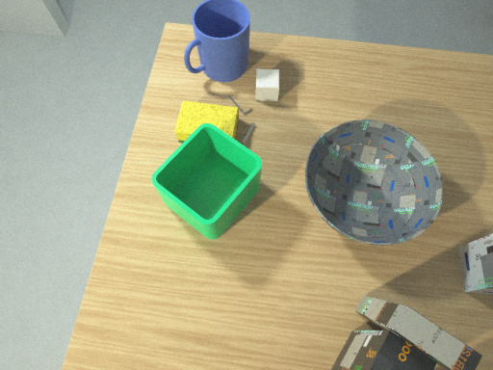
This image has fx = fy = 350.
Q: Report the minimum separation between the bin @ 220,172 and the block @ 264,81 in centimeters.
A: 12.7 centimeters.
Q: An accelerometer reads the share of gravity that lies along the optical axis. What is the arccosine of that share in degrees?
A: 23°.
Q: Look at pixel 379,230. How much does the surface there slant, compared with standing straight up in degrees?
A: 48°.
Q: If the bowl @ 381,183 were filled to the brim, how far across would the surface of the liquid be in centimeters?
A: 19.7 centimeters.
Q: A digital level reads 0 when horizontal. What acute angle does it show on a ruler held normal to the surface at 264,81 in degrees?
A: 89°.
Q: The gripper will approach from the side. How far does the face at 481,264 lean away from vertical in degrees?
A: 0°.
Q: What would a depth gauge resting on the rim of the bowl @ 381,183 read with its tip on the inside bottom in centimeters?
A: 7.2 centimeters.
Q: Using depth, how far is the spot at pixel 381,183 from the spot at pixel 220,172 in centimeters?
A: 27.2 centimeters.
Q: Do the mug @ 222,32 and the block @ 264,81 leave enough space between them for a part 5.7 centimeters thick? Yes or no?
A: No.
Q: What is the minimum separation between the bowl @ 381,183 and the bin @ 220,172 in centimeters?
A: 6.5 centimeters.
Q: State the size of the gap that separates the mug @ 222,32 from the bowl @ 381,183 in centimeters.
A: 21.4 centimeters.
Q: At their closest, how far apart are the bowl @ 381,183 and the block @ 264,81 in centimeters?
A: 13.2 centimeters.
